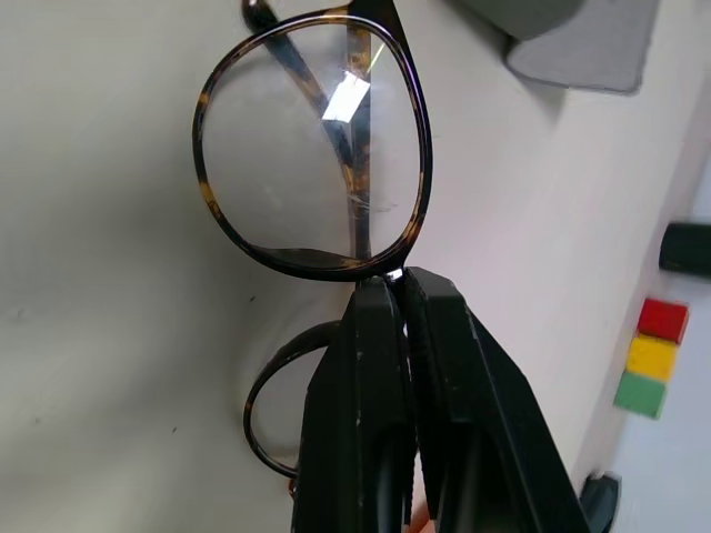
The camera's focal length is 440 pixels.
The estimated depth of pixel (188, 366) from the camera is 10.0 centimetres.
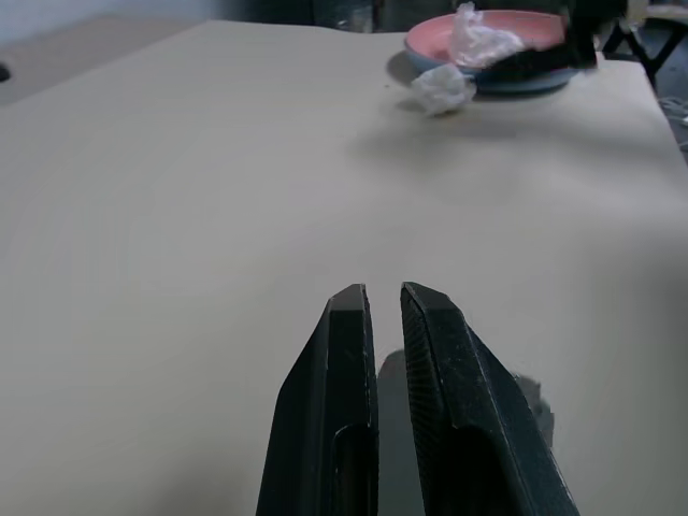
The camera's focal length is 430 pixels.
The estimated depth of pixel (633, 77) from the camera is 42.9 centimetres.
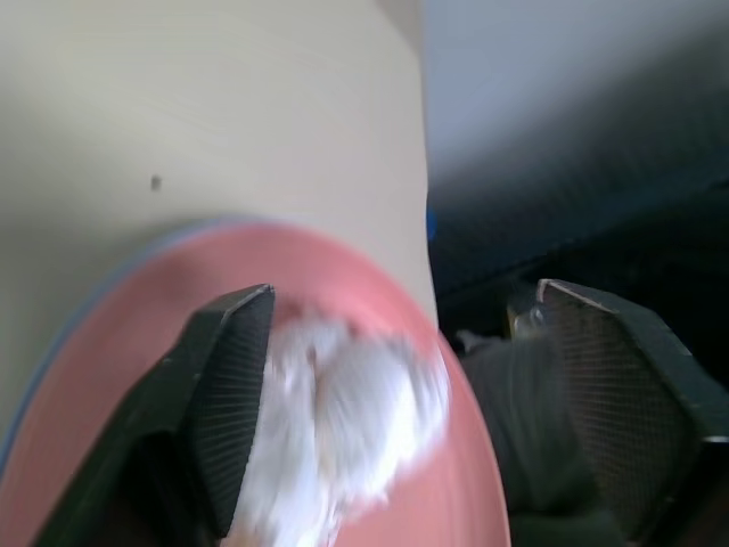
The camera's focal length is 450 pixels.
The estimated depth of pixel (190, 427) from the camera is 5.9 centimetres.
